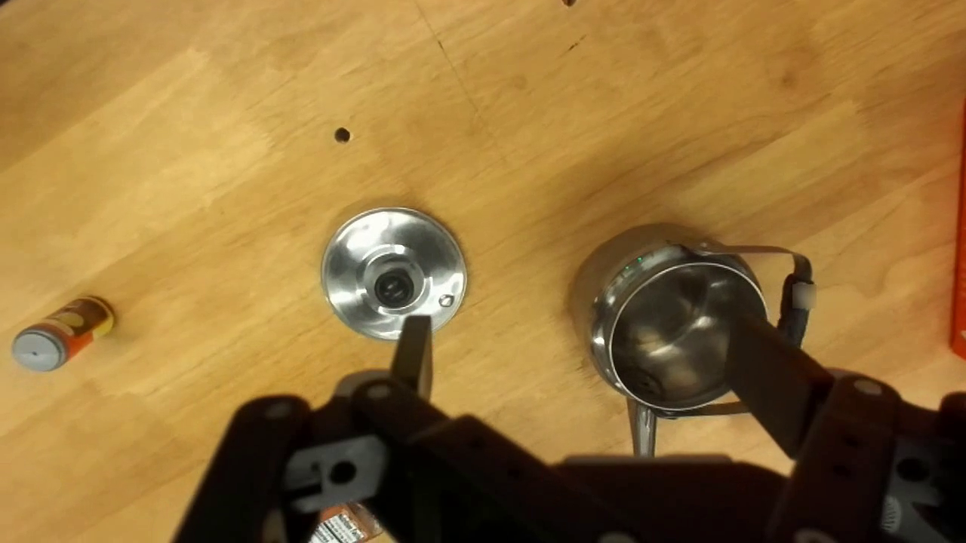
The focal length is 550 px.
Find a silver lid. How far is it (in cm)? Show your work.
Location: (395, 260)
Edge pixels: (324, 291), (462, 253)
Span in pixels = √((462 − 324)² + (291 − 253)²) = 143 px
Actual span ≈ 9.4 cm
Distance = focal length × actual span / span in pixels = 550 × 9.4 / 143 = 36.2 cm
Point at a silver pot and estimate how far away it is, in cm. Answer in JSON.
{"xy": [680, 324], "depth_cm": 39.9}
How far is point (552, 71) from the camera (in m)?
0.341
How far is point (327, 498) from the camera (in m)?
0.112
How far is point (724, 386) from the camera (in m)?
0.343
